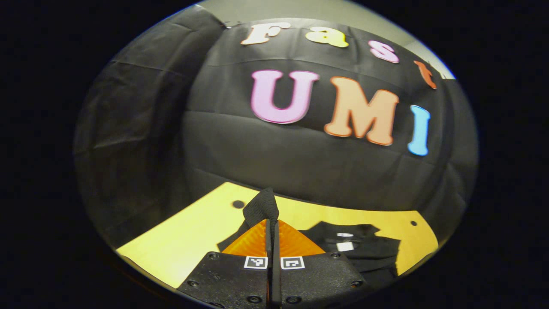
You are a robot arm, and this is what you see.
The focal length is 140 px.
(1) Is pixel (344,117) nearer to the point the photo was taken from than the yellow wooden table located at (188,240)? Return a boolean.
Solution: False
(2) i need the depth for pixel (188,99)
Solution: 67.2 cm or so.
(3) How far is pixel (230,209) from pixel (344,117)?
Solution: ~56.7 cm
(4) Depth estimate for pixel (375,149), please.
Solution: About 44.5 cm from the camera.
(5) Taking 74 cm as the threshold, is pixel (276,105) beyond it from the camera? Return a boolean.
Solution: False
